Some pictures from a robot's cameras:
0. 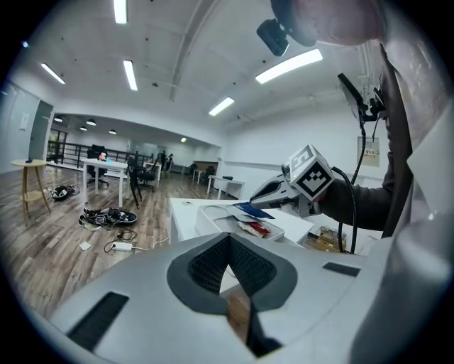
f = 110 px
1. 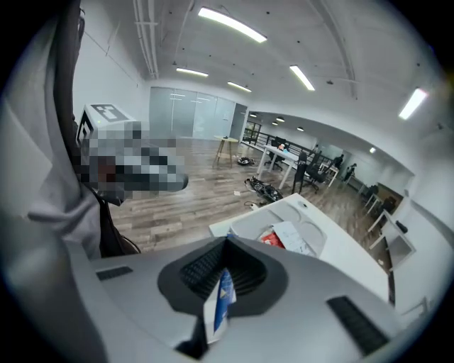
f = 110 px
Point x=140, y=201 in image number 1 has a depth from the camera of 1.19 m.
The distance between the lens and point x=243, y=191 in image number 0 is 3.83 m.
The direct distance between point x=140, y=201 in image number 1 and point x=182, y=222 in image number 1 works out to 0.69 m.
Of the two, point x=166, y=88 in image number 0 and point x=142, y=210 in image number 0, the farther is point x=166, y=88 in image number 0.
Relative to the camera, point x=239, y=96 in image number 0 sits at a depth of 2.74 m.
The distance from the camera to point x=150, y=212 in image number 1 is 1.10 m.
